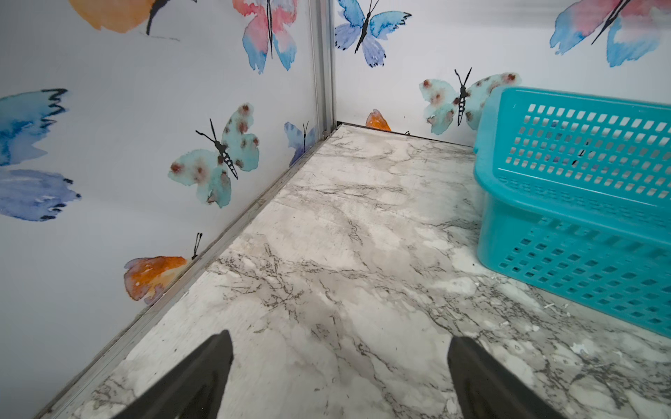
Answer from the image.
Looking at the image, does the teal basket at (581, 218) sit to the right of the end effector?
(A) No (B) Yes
B
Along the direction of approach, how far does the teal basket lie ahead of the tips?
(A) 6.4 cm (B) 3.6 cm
A
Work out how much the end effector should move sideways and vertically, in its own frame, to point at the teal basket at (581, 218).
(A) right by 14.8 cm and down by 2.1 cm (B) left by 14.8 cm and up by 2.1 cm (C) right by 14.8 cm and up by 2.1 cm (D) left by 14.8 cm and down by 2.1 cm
C
